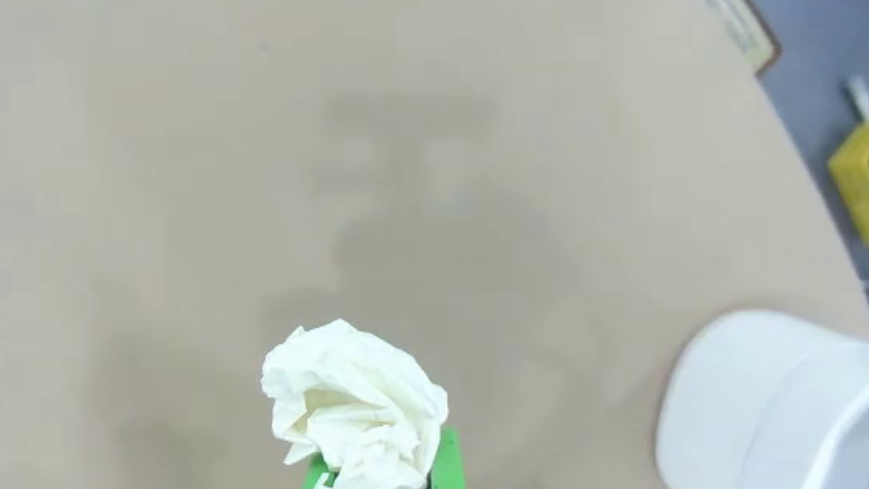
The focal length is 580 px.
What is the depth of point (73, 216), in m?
0.285
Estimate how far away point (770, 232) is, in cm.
30.8
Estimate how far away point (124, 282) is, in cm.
29.4
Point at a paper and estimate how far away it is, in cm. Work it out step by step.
Pixel: (354, 401)
Endpoints: (324, 457), (443, 389)
Apparent size = √((443 − 324)² + (457 − 389)²) = 137 px
Actual size ≈ 3.2 cm
Distance = focal length × actual size ÷ apparent size = 580 × 3.2 ÷ 137 = 13.5 cm
